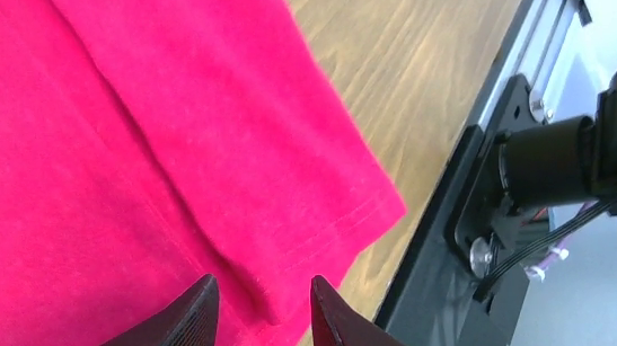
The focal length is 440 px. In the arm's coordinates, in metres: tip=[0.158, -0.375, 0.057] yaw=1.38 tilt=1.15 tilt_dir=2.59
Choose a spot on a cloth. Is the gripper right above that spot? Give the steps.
Cloth: pixel (135, 131)
Where the gripper would land: (204, 287)
Offset right in the image ≈ -0.032 m
Offset up in the image ≈ 0.059 m
Image right, in the arm's axes = (cos(yaw), sin(yaw)) = (cos(1.38), sin(1.38)) = (0.190, 0.982)
Image up, in the arm's axes = (-sin(yaw), cos(yaw)) = (-0.982, 0.190)
Move = offset right × image right + offset up × image up = -0.032 × (0.190, 0.982) + 0.059 × (-0.982, 0.190) = (-0.064, -0.020) m
Goal = tip + move = (0.158, -0.375) + (-0.064, -0.020) = (0.094, -0.395) m
Length of the move = √((-0.064)² + (-0.020)²) = 0.067 m
Lined up (within 0.02 m)? 0.067 ≥ 0.02, so no
